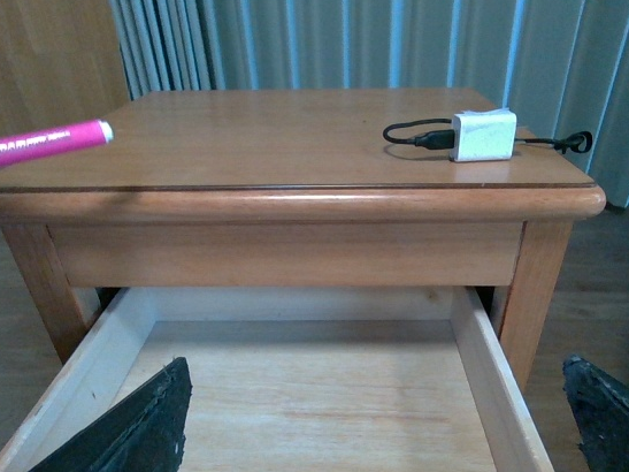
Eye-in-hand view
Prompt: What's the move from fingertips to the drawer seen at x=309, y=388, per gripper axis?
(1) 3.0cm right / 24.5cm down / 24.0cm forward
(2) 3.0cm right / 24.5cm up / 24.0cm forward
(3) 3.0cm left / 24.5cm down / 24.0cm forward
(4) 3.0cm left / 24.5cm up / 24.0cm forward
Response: (3)

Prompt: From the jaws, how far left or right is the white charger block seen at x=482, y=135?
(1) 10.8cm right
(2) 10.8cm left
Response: (1)

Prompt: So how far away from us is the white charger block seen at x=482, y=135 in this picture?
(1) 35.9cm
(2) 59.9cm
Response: (1)

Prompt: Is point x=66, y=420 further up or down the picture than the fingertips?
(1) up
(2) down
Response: (2)

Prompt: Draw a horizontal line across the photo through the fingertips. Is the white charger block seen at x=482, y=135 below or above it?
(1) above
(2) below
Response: (1)

